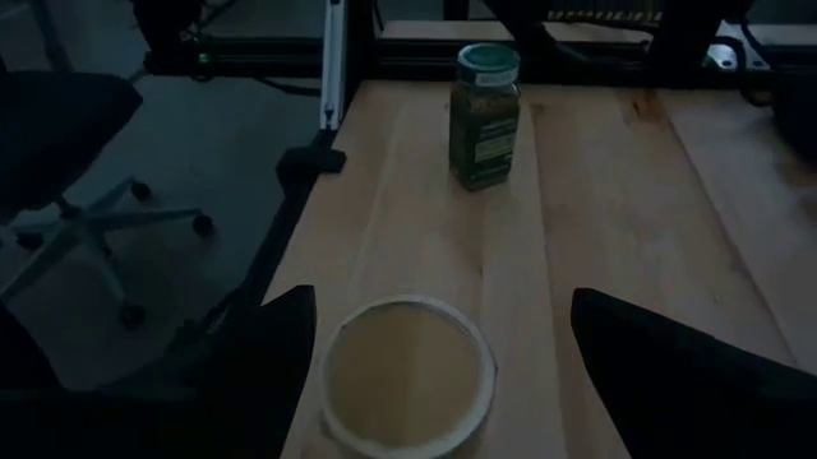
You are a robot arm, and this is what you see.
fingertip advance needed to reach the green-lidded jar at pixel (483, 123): 22 centimeters
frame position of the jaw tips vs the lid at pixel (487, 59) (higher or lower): lower
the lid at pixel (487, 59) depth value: 29 centimeters
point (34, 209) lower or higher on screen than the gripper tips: higher
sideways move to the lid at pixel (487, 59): 4 centimeters to the right
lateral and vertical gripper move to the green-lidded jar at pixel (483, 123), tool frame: 4 centimeters to the right / 2 centimeters up
